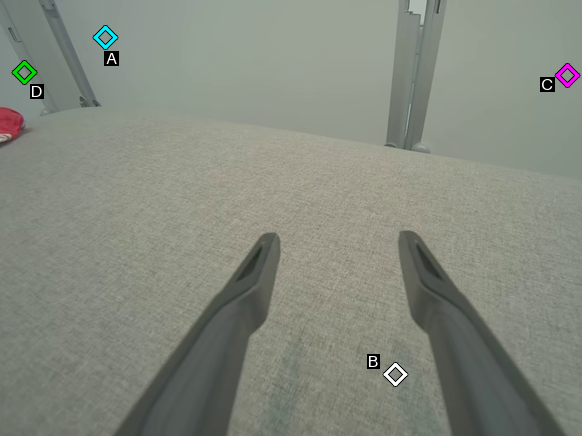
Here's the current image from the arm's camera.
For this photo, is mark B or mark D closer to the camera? mark B
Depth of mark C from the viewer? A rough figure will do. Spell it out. forty-one centimetres
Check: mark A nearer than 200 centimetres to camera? yes
